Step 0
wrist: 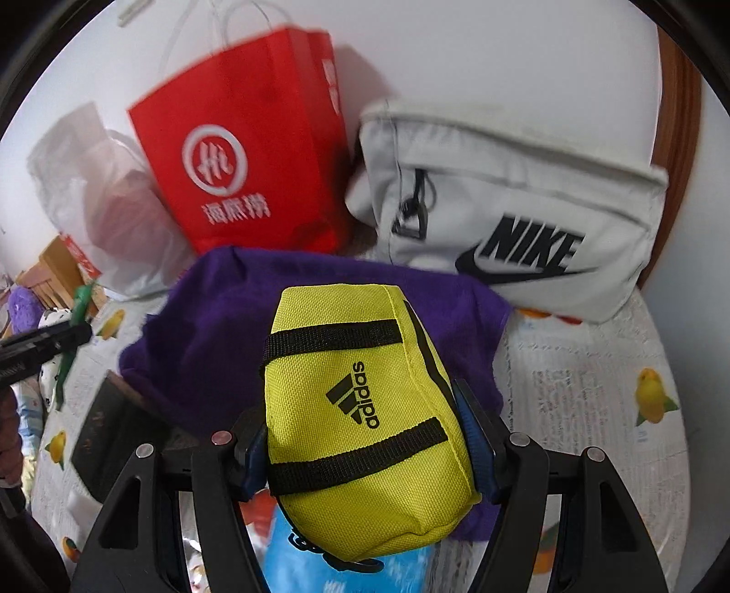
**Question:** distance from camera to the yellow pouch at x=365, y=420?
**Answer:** about 8.9 cm

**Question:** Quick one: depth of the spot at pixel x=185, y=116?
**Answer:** about 19.0 cm

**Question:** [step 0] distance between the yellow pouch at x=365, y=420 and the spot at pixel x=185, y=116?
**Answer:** about 31.9 cm

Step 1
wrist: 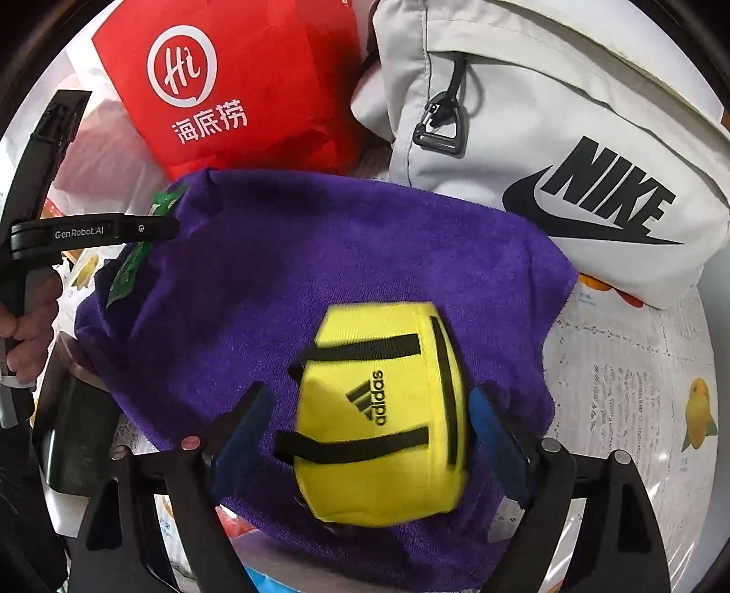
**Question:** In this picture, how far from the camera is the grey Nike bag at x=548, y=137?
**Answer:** about 10.5 cm

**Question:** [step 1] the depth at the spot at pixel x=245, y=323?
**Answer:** about 17.4 cm

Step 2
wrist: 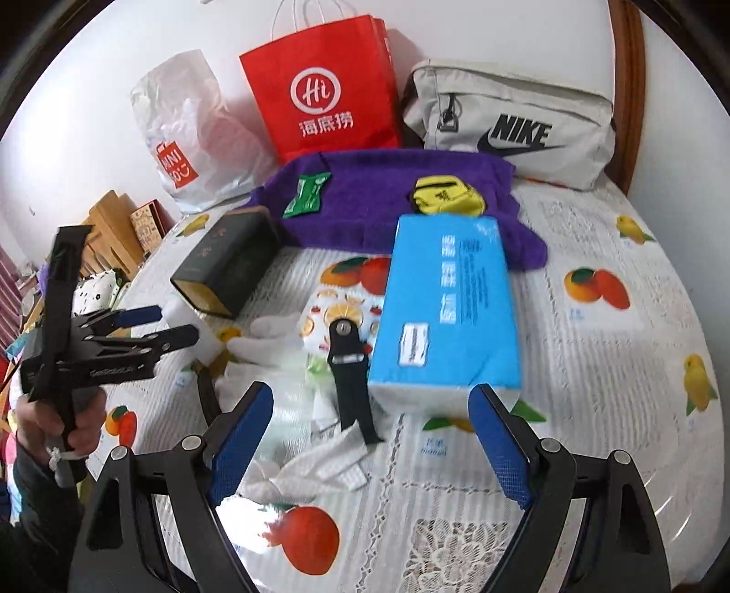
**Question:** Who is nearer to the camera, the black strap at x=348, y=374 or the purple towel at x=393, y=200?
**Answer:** the black strap

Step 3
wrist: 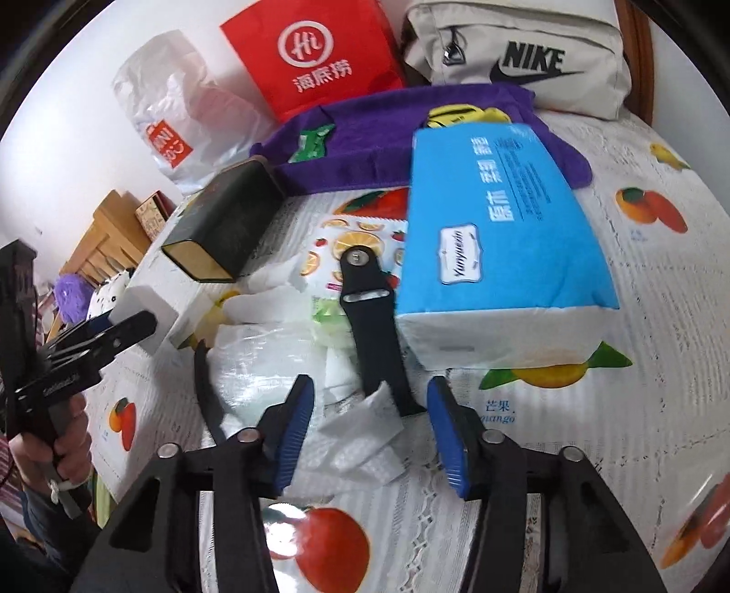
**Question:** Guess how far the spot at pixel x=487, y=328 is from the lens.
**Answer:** about 9.5 cm

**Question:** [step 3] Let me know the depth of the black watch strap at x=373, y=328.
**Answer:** about 13.2 cm

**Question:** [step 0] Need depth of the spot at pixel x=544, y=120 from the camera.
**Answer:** about 18.9 cm

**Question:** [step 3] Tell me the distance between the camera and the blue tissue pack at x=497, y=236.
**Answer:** about 9.7 cm

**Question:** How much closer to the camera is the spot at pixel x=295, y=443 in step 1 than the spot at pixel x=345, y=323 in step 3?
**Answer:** 2.7 cm

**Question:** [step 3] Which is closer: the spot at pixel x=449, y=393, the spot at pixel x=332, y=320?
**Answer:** the spot at pixel x=449, y=393

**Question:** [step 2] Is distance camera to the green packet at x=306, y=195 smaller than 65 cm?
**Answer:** yes

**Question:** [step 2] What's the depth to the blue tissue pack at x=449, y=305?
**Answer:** about 16.5 cm

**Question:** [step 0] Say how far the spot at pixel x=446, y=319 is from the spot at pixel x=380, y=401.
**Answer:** about 15.1 cm

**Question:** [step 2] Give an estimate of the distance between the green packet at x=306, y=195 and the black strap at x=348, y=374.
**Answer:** about 31.0 cm

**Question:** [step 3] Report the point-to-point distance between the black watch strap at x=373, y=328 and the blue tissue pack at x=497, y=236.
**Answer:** about 6.9 cm

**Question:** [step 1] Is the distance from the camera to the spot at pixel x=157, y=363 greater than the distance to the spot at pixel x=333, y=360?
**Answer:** yes

